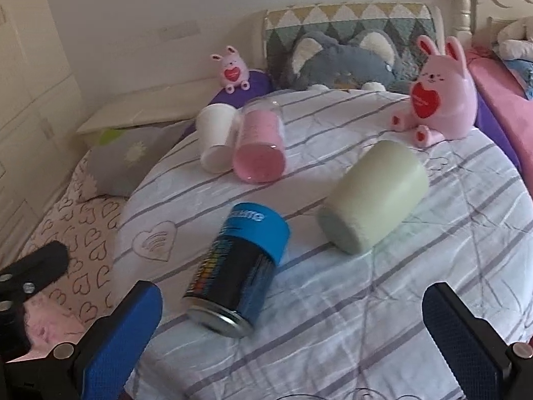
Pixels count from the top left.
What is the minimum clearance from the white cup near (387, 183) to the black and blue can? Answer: 29 mm
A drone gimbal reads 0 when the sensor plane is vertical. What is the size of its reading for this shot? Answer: 41 deg
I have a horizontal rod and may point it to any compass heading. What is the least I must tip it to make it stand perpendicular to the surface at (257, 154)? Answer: 6 deg
